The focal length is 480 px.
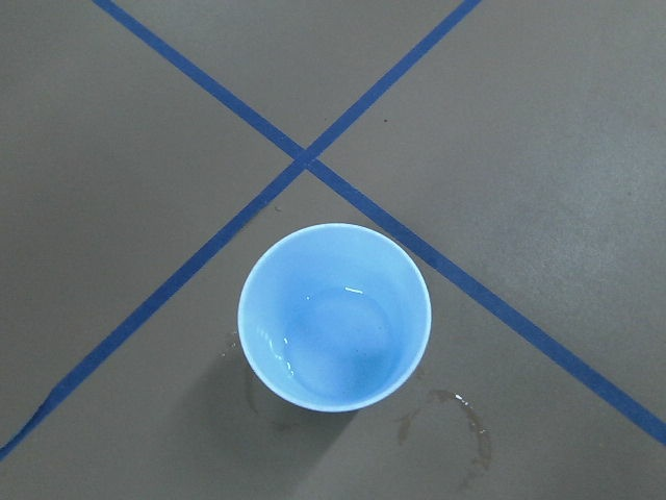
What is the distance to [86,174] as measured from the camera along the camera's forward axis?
32.2cm

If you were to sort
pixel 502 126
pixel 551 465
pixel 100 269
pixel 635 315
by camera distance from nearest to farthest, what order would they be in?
pixel 551 465
pixel 635 315
pixel 100 269
pixel 502 126

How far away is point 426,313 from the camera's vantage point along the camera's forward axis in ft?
0.630

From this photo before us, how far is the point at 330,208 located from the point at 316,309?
0.221ft

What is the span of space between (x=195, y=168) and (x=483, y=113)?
0.643ft

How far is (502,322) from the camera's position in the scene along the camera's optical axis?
0.888 feet

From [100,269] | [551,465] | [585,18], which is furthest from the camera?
[585,18]

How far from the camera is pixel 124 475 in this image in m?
0.252

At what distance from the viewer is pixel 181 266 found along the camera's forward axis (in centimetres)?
29.4

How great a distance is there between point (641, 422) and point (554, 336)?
2.30 inches

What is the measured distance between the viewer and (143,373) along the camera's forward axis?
27.2cm

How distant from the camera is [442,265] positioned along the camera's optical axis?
0.285 meters

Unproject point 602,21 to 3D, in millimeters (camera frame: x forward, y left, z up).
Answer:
(344, -193, 163)

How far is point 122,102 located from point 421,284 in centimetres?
26.6

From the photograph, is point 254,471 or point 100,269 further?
point 100,269

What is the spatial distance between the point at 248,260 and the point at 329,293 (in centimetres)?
5.6

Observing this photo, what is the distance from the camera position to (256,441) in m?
0.255

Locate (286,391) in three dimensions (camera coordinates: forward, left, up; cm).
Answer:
(19.5, 1.9, -5.8)

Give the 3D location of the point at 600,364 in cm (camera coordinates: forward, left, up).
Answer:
(25.9, -14.5, -6.3)

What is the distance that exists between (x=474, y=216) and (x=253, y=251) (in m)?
0.137

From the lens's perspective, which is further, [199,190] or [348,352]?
[199,190]

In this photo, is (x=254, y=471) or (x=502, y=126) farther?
(x=502, y=126)

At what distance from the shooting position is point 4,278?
0.298 meters
